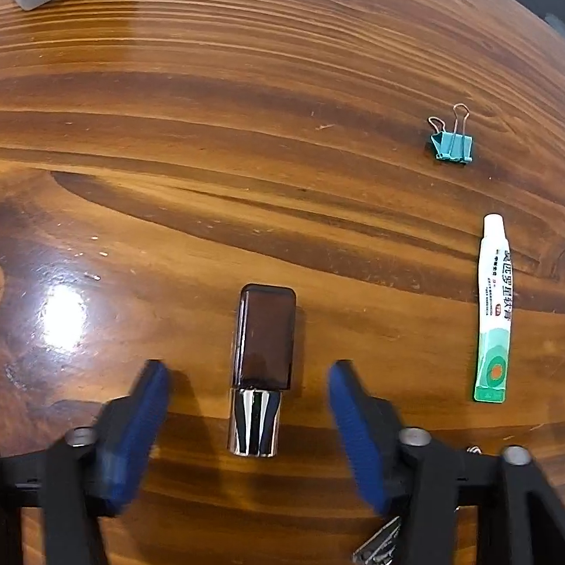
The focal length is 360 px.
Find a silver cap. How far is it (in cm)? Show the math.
Location: (253, 408)
Edge pixels: (229, 420), (278, 425)
Span in pixels = √((278 - 229)² + (425 - 420)²) = 49 px
Real span ≈ 1.6 cm
Distance from the camera = focal length · real span / span in pixels = 360 · 1.6 / 49 = 11.8 cm
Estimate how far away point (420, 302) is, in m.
0.15
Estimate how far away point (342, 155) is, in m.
0.17
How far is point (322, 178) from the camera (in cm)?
16.4
